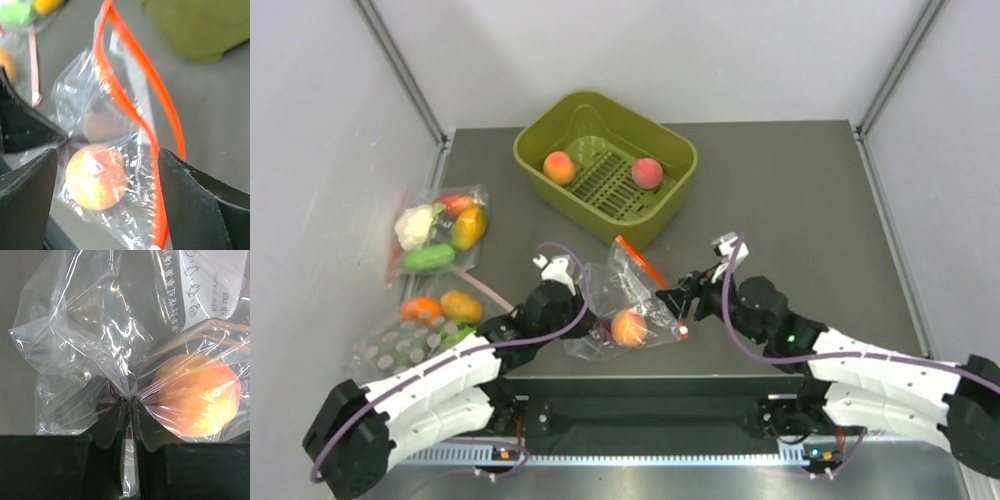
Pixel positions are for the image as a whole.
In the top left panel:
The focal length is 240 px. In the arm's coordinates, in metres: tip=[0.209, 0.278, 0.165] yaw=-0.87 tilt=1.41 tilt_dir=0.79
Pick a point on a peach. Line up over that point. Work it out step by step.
Peach: pixel (95, 177)
Spot straight below the gripper: (173, 198)
Gap right in the picture ≈ -0.067 m
Gap up in the picture ≈ 0.018 m
Picture right, in the arm's axes = (cos(yaw), sin(yaw)) = (cos(-0.87), sin(-0.87)) = (0.645, -0.764)
Picture up, in the arm's axes = (-sin(yaw), cos(yaw)) = (0.764, 0.645)
Move = gap right × picture right + gap up × picture up = -0.067 × (0.645, -0.764) + 0.018 × (0.764, 0.645) = (-0.029, 0.063) m
New position = tip + move = (0.209, 0.278) + (-0.029, 0.063) = (0.180, 0.341) m
Distance to move = √((-0.029)² + 0.063²) = 0.069 m
Lined up before the move (within 0.02 m)? 0.069 ≥ 0.02, so no
